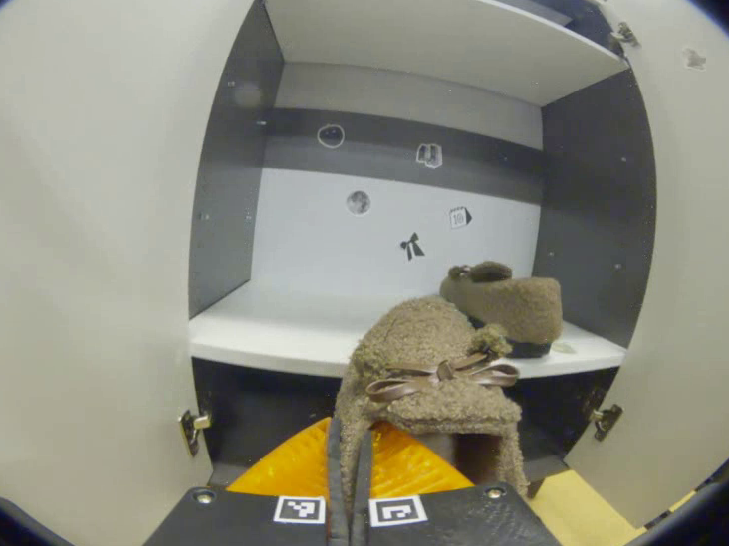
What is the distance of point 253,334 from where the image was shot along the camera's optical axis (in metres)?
0.275

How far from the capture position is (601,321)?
0.351 m

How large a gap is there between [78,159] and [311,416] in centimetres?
44.5

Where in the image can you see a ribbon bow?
[434,375]

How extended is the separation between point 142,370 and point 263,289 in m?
0.306

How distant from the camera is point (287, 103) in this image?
0.445 m

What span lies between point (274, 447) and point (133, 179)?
14.52 inches

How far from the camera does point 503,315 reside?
28.4 cm

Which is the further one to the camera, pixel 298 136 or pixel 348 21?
pixel 298 136

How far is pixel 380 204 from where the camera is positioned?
1.649 feet

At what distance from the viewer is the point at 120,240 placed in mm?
134

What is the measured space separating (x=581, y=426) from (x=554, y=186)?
1.472 feet

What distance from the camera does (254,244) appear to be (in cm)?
49.0

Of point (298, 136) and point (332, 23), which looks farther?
point (298, 136)

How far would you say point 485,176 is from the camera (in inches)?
20.11

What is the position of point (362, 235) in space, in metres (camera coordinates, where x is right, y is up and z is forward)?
(-0.004, 0.069, 0.510)

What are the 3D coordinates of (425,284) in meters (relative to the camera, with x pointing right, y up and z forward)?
(0.106, -0.024, 0.541)

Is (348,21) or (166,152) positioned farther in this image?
(348,21)
